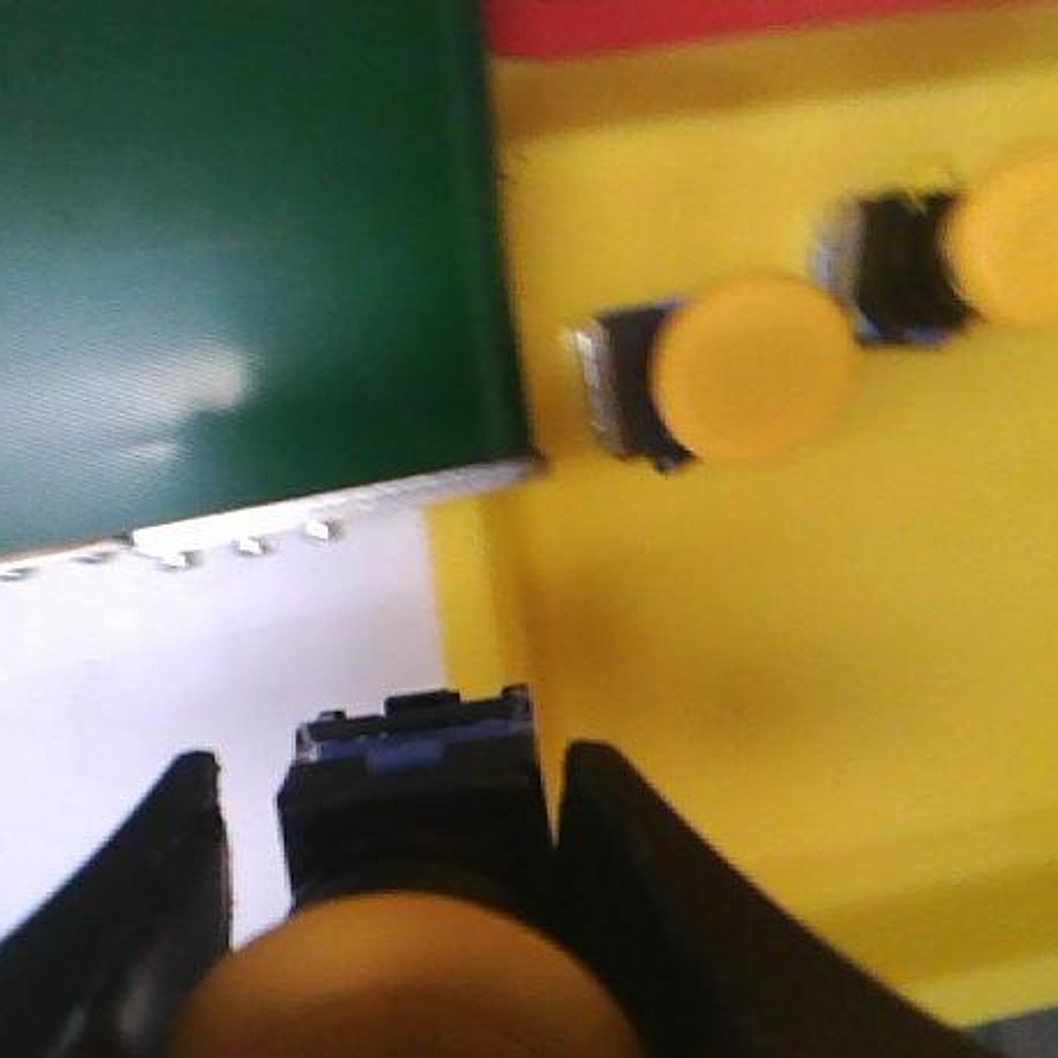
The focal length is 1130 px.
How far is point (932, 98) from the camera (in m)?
0.29
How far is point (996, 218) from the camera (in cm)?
22.3
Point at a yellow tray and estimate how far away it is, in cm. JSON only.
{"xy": [862, 645], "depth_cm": 30.4}
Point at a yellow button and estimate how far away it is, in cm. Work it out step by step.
Position in the image: (754, 359)
Endpoints: (662, 413), (848, 320)
Size in the image = √((848 - 662)² + (413 - 320)²) = 208 px
Physical size ≈ 4.0 cm
Distance = focal length · physical size / size in the image = 1130 · 4.0 / 208 = 21.7 cm
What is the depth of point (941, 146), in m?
0.29
